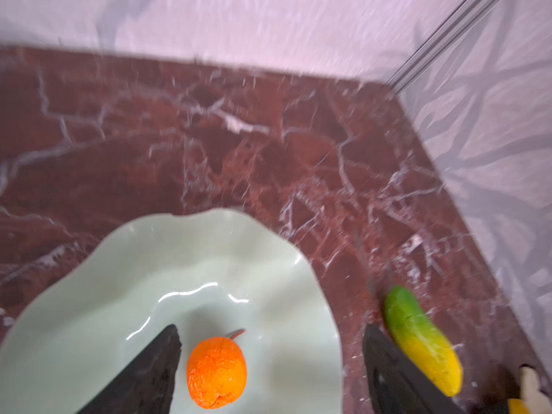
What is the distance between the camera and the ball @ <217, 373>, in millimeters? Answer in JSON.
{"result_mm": 174}
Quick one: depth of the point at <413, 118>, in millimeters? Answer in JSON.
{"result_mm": 594}
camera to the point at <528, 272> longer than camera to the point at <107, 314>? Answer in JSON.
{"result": true}
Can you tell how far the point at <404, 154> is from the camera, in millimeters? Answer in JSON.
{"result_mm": 479}
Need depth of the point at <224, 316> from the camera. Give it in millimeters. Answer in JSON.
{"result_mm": 227}
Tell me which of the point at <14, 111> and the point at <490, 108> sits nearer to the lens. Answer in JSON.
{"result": "point at <14, 111>"}
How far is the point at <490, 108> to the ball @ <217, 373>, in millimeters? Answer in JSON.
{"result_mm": 631}
